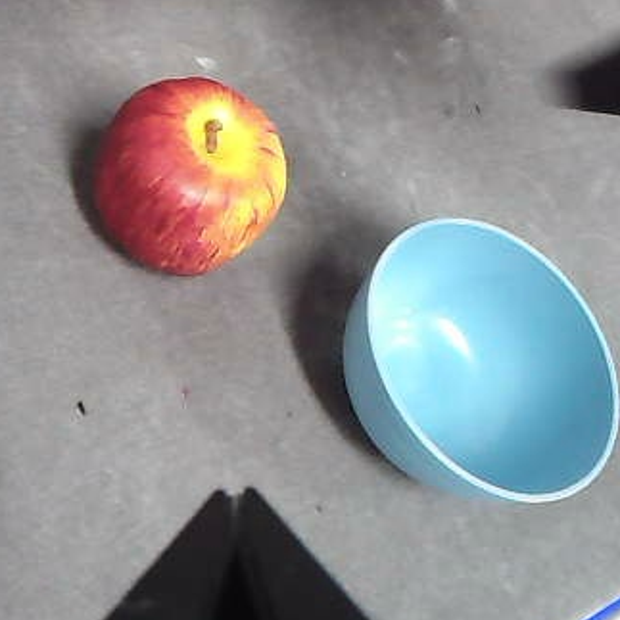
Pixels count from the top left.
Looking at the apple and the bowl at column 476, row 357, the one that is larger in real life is the bowl.
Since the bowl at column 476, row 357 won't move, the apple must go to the right in the image to meet it.
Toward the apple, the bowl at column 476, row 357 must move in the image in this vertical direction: up.
